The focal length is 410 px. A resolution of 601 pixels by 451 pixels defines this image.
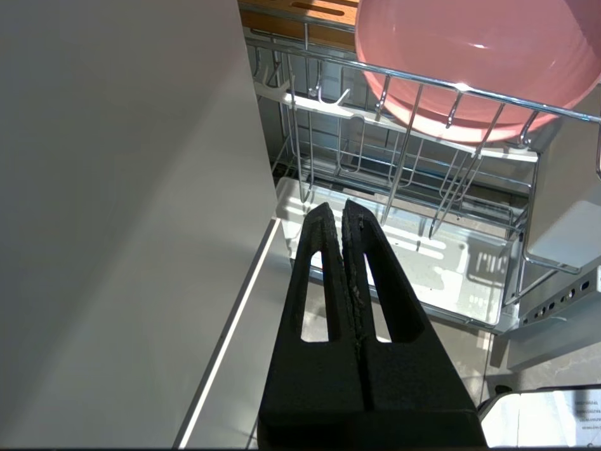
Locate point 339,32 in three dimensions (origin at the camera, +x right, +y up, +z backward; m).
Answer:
(0.040, 0.201, -0.433)

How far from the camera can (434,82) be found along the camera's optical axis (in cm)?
37.4

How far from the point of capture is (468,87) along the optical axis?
0.370 metres

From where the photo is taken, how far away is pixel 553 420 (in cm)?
51.1

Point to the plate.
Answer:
(487, 54)

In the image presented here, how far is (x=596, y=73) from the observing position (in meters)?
0.335

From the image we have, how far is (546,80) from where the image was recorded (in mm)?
365

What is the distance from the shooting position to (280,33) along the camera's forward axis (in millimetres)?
461

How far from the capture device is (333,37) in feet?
1.443

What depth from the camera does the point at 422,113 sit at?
0.414 meters
